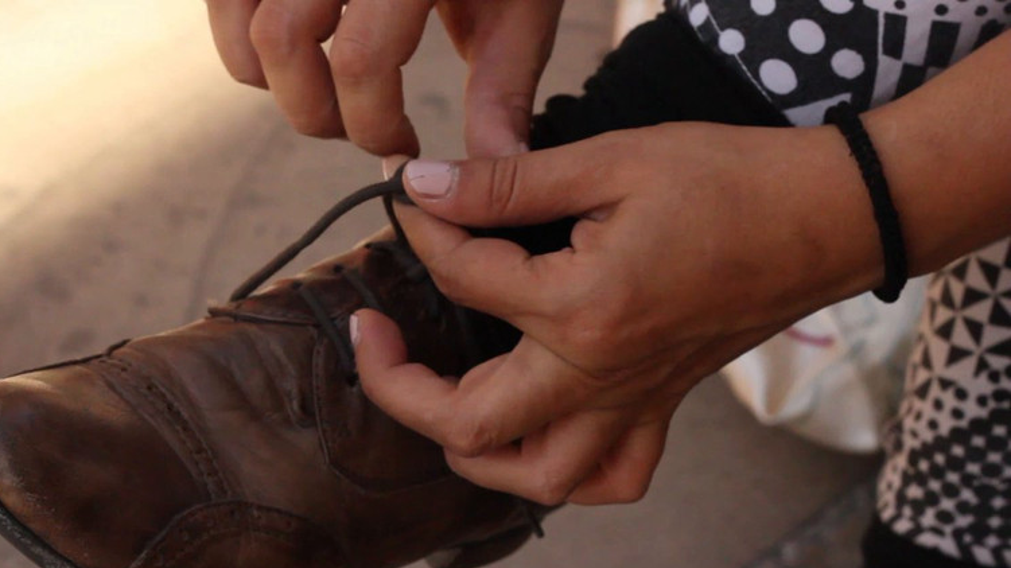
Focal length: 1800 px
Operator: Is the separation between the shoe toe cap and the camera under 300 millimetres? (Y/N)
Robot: N.
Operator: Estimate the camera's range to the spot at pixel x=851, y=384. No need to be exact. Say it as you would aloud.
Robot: Seven hundred eighty-six millimetres.
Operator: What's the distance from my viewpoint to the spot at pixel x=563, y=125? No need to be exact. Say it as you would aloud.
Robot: Five hundred ninety-eight millimetres.
